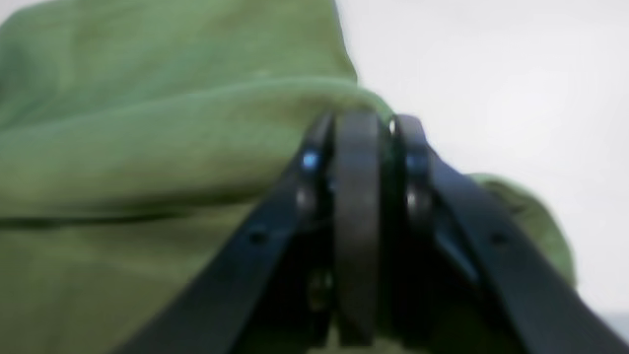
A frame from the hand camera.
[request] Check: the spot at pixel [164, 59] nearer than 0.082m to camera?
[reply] No.
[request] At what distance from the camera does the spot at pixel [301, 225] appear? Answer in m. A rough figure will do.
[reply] Roughly 0.09m.
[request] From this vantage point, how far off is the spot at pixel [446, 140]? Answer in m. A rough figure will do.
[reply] Roughly 0.18m.
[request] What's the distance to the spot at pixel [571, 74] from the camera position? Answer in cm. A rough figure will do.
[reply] Roughly 16cm.
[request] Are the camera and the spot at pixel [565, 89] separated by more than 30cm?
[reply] No.
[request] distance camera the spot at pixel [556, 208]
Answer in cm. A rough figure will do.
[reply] Roughly 16cm.
